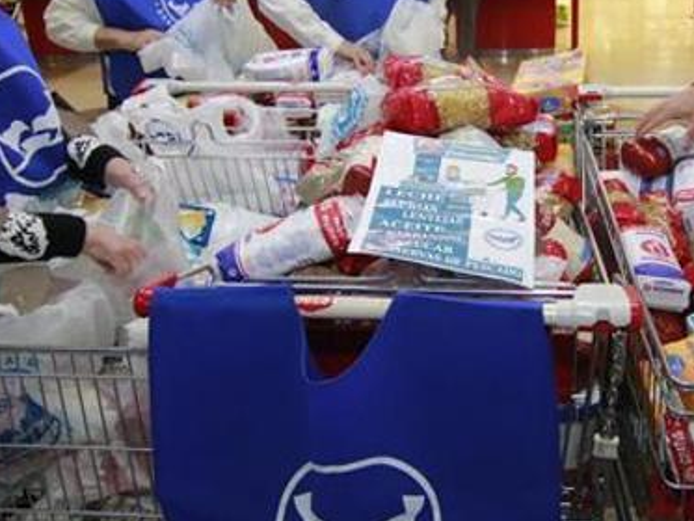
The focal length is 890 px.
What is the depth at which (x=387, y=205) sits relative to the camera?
127 cm

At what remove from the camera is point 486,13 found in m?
8.82

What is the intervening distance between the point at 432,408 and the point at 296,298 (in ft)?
0.72

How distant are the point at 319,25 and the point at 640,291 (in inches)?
72.9

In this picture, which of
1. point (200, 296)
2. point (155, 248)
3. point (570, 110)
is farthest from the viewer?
point (570, 110)

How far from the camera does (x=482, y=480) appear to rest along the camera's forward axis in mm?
1103

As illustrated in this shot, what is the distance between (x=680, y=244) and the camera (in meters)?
1.46

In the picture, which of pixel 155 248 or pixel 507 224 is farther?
pixel 155 248

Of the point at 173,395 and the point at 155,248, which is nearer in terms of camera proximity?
the point at 173,395

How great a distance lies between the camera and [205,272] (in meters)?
1.40

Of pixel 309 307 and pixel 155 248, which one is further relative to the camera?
pixel 155 248

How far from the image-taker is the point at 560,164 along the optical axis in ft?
5.74

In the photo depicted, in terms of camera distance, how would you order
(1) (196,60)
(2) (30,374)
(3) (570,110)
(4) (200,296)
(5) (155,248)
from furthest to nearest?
(1) (196,60)
(3) (570,110)
(5) (155,248)
(2) (30,374)
(4) (200,296)

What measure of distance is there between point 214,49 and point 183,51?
0.34 ft

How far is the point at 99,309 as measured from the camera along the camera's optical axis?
1445 millimetres

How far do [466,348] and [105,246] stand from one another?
686 mm

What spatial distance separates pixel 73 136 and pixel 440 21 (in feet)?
4.78

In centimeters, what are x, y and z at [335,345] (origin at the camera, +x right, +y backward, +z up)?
(-1, -134, -12)

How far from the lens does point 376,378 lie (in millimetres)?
1065

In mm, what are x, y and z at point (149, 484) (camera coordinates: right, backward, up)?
(-285, -1445, -332)

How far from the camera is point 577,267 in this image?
1326mm

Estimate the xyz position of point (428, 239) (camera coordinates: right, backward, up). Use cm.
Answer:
(11, -121, 3)
